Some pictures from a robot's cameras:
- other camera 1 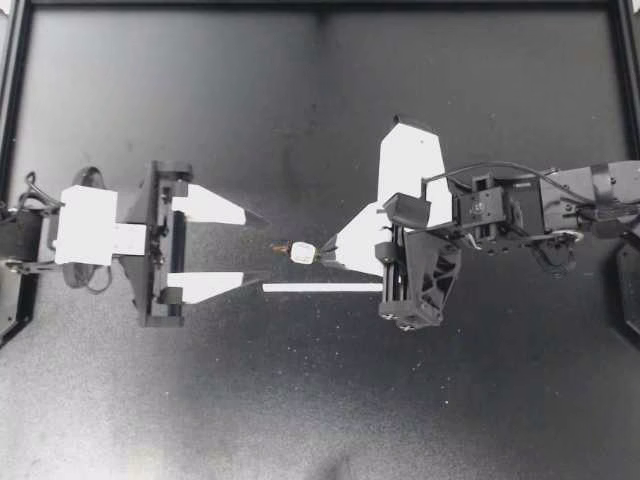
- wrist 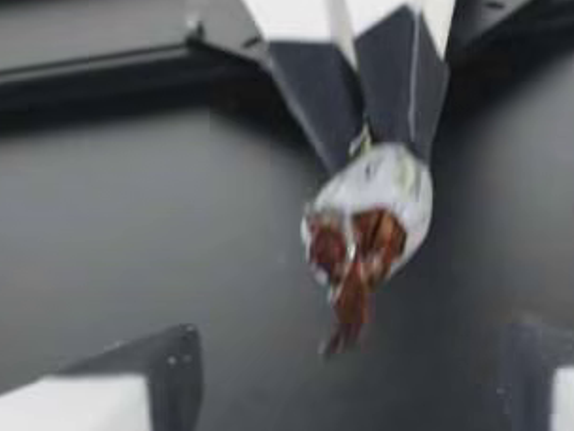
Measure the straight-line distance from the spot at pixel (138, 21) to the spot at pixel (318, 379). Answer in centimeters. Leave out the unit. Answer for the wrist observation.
34.3

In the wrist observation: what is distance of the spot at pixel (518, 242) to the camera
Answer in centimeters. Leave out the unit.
49.5

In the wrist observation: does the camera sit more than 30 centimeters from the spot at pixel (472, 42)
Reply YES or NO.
YES

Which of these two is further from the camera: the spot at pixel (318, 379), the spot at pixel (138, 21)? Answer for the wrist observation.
spot at pixel (138, 21)

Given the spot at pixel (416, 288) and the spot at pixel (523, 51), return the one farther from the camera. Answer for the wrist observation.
spot at pixel (523, 51)

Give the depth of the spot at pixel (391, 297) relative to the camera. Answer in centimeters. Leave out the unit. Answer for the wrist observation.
48.2

